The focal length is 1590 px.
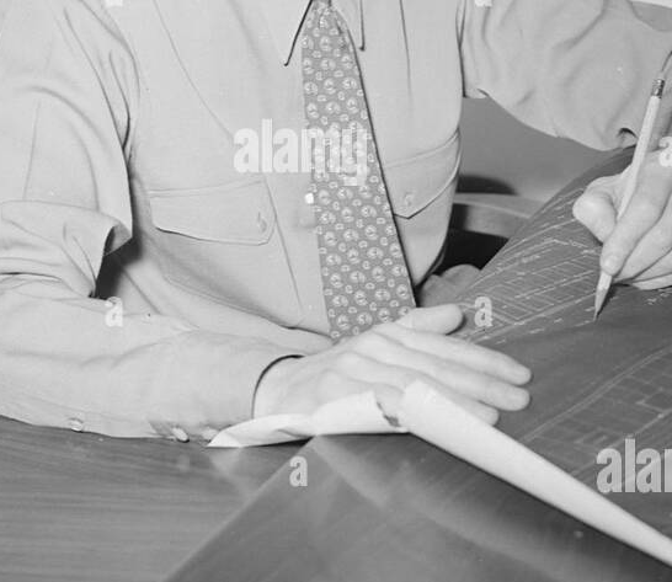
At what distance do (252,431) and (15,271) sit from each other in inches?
11.4

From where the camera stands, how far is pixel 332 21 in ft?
5.39

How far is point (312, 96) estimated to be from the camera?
5.36 ft

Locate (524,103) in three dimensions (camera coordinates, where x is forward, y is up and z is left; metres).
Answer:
(1.90, 0.22, -0.23)

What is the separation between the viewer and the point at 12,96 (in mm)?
1428

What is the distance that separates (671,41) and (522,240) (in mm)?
454

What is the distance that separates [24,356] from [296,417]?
248 millimetres

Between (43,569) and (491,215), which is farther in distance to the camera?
(491,215)

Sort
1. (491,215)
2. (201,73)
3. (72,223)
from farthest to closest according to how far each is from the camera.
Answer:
1. (491,215)
2. (201,73)
3. (72,223)

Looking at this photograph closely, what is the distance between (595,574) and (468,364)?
9.6 inches

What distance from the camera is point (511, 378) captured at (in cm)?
111

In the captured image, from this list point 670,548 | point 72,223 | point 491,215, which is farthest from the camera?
point 491,215

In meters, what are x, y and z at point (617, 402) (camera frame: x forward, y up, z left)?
(1.09, -0.08, -0.19)

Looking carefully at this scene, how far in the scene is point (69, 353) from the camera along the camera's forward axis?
1.21 meters

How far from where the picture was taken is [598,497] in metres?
0.92

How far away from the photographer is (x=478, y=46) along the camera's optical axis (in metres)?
1.87

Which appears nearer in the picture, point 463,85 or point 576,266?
point 576,266

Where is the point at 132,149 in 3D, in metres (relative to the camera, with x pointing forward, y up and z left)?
(1.60, 0.14, 0.21)

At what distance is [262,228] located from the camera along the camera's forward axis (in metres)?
1.66

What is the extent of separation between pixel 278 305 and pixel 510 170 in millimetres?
1240

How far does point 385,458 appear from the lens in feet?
3.41

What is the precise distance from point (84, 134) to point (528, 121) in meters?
0.67

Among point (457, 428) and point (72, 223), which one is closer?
point (457, 428)
